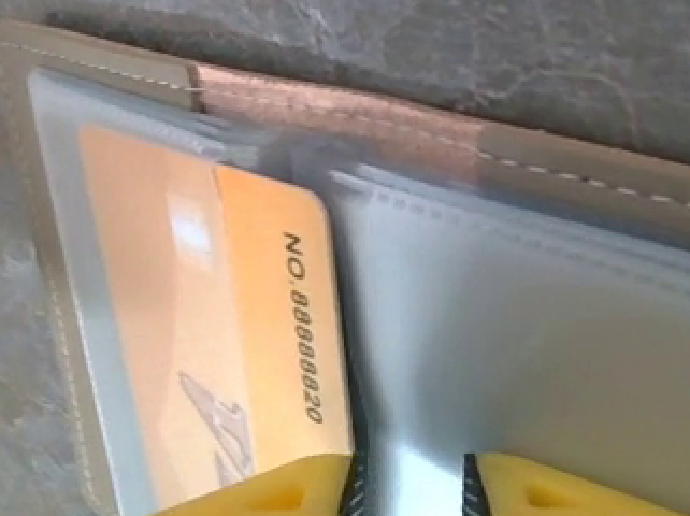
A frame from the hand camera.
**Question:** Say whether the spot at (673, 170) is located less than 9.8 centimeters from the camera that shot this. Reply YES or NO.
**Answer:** YES

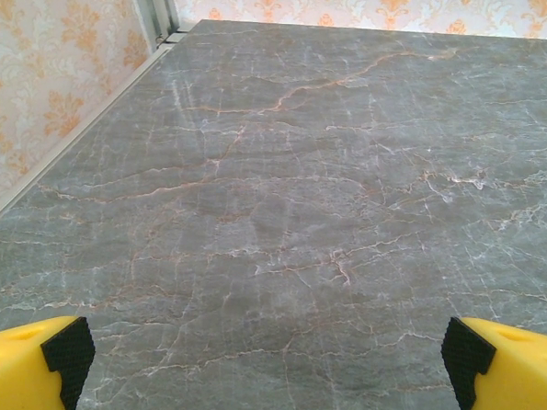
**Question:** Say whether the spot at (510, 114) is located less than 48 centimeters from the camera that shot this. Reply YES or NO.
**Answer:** YES

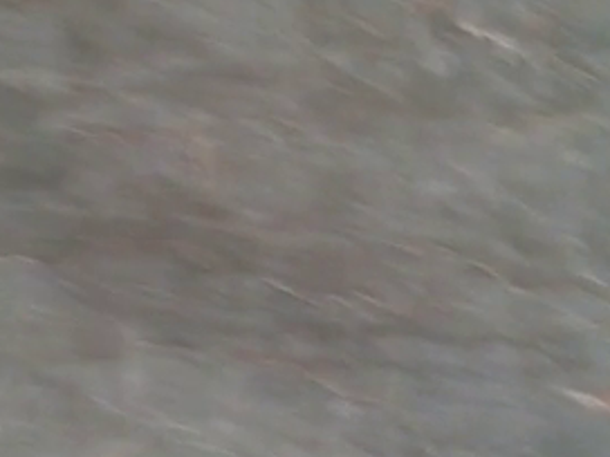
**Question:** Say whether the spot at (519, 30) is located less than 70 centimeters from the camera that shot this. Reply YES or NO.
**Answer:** YES

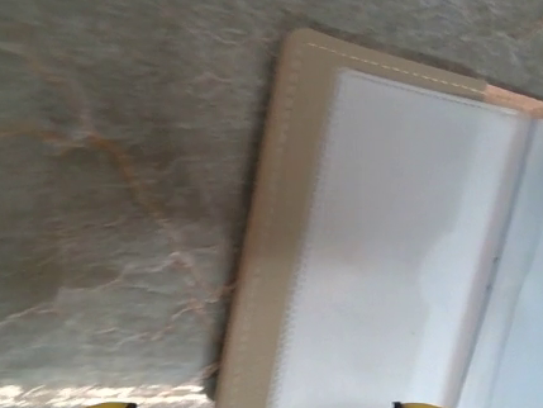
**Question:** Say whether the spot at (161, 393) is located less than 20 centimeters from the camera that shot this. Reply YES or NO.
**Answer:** YES

